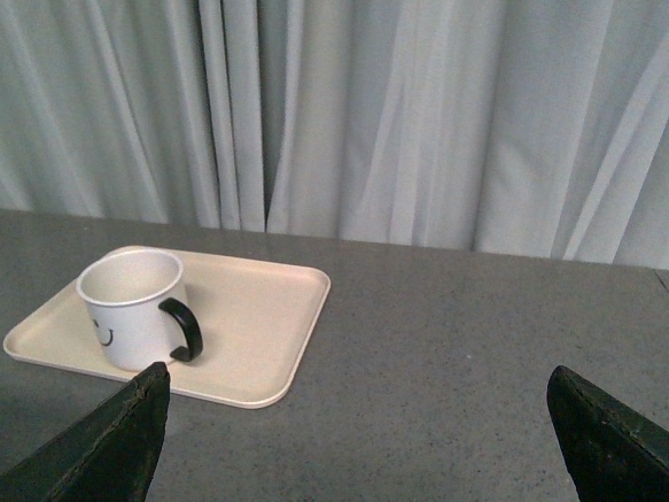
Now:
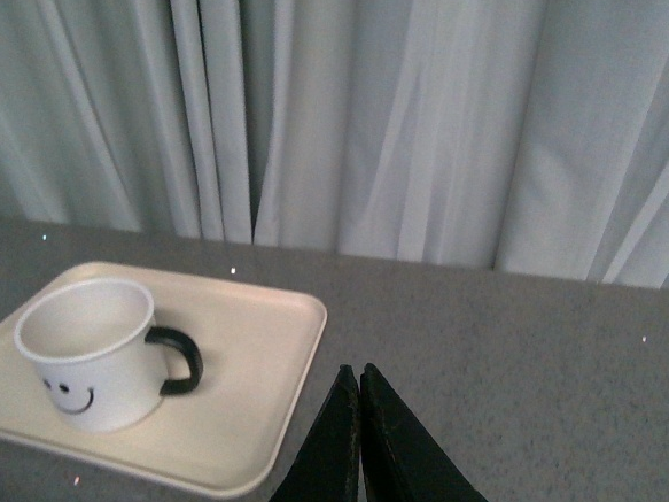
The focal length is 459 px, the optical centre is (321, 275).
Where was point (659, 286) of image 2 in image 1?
[610, 261]
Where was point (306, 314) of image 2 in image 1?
[313, 283]
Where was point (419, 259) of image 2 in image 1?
[408, 242]
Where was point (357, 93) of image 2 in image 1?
[354, 101]
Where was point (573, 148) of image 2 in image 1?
[530, 144]
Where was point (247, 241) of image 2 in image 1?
[260, 230]
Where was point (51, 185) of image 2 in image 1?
[90, 183]
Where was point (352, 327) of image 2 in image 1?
[352, 294]
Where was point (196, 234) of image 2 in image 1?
[217, 224]
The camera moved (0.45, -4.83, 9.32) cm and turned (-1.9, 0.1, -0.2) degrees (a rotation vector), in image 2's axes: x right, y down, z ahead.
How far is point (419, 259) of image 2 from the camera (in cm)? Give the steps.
Match in image 1: (408, 242)
Lens distortion: small
Corrected for the turn = (408, 242) rotated by (1.9, -0.1, 0.2) degrees = (408, 227)
Parallax in y = 227 - 259 = -32 px
Pixels from centre = 227 - 275 = -48 px
Depth = (focal length × move down - pixels from centre × move ahead) / parallax = (459 × (-4.83) - (-48) × 9.32) / (-32) = (-2216.97 - (-447.36)) / (-32) = -1769.61 / (-32) = 55.3 cm
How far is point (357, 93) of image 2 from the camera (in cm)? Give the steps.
Match in image 1: (354, 101)
Lens distortion: small
Corrected for the turn = (354, 101) rotated by (1.9, -0.1, 0.2) degrees = (354, 84)
Parallax in y = 84 - 93 = -9 px, too small to triangulate
Depth by eye ≈ 44.5 cm
